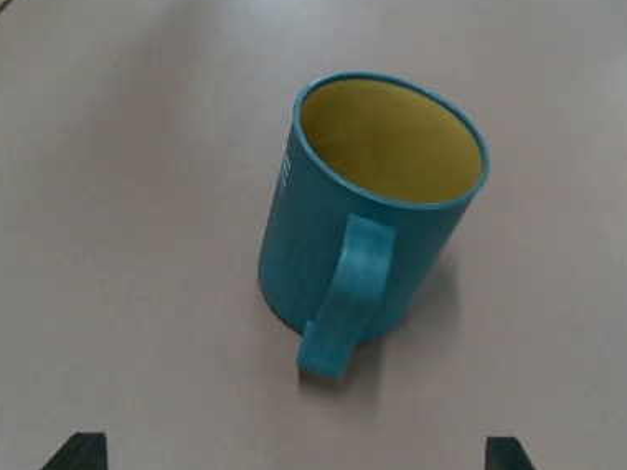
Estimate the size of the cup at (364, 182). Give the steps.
True size ≈ 11.8 cm
Edges: (281, 320), (422, 89)
Apparent size = √((422 - 281)² + (320 - 89)²) = 271 px
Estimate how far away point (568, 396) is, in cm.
29.8
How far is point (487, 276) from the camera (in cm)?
34.1
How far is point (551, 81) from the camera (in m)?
0.52
